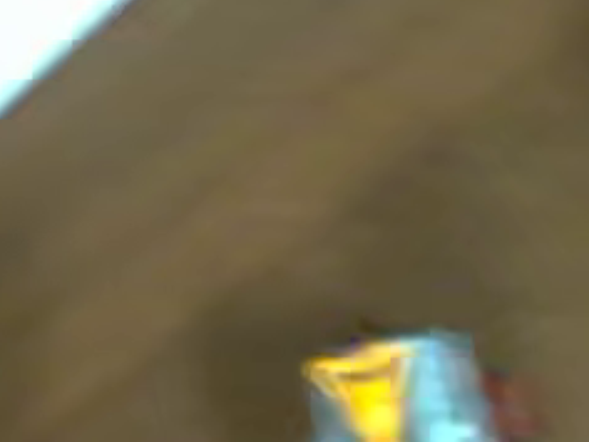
**what depth is the surface at x=242, y=184 at
Spell it out.**
three hundred forty-eight millimetres

**Does the surface at x=205, y=184 lie farther from the camera than the surface at x=503, y=333? True or false?**
true

**Roughly how far is the surface at x=205, y=184 from the surface at x=242, y=184 in the actual scene? Spell it out.**
eighteen millimetres

**How far from the camera would you say the surface at x=70, y=157 is? Spell it out.**
three hundred eighty-one millimetres

**I'd like the distance from the camera to the surface at x=239, y=266. Spell it out.**
three hundred forty-two millimetres

**camera to the surface at x=354, y=254 distance pls
Spell it out.**
three hundred twenty-five millimetres

